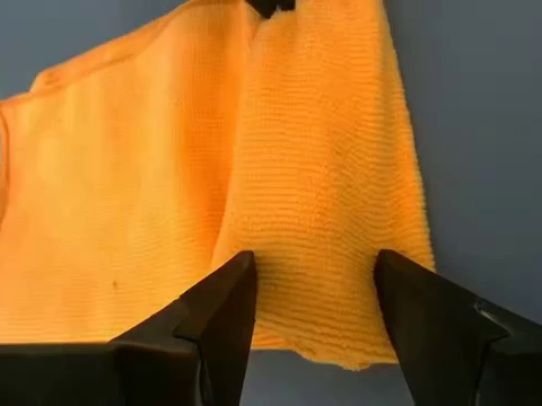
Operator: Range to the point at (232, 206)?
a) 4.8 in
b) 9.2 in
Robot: a
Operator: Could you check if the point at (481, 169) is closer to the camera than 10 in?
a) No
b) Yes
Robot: b
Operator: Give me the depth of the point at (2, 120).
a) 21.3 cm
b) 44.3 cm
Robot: a
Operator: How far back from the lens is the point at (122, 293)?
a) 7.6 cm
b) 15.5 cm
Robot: b
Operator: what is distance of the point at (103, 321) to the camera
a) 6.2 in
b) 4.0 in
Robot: a
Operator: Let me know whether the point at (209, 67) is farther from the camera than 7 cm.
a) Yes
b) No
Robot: a
